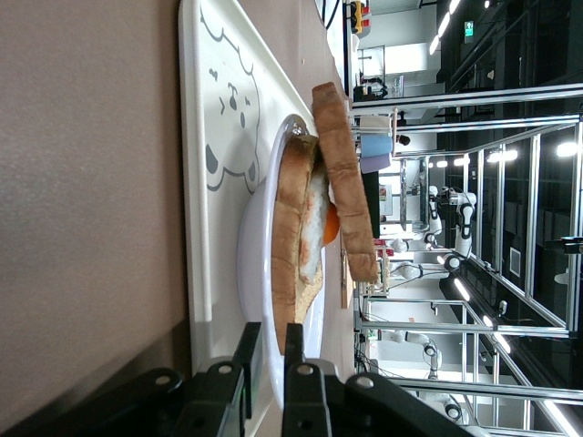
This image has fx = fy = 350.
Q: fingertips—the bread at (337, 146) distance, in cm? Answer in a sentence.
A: Measured at the fingertips, my distance to the bread at (337, 146) is 11.7 cm.
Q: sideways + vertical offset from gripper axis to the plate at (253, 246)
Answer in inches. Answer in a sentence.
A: The alignment correction needed for the plate at (253, 246) in the tool frame is 0.6 in left and 1.7 in up.
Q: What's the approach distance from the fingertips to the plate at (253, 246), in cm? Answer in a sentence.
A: The forward distance from the fingertips along the approach axis to the plate at (253, 246) is 6.0 cm.
